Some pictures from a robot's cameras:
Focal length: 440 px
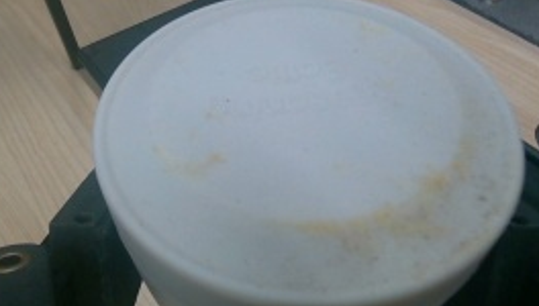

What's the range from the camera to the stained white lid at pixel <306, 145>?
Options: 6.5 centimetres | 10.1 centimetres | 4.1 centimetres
6.5 centimetres
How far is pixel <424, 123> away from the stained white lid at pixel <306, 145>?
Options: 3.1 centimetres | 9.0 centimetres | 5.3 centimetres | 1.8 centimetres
1.8 centimetres
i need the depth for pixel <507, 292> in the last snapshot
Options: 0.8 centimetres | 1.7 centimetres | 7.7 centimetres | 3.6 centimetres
7.7 centimetres
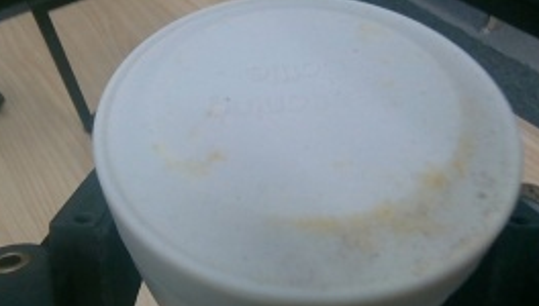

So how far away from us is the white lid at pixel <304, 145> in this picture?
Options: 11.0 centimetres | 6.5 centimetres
6.5 centimetres
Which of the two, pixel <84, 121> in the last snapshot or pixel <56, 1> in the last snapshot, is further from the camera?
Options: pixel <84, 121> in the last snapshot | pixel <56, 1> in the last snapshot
pixel <84, 121> in the last snapshot
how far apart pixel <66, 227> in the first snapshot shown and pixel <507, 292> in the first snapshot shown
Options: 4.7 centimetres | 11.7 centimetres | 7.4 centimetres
7.4 centimetres
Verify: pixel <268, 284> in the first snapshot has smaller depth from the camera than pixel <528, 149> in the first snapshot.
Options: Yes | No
Yes
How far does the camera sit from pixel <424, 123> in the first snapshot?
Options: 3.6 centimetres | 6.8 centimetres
6.8 centimetres
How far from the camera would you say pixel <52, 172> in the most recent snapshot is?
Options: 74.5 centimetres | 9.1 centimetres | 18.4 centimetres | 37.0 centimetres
37.0 centimetres
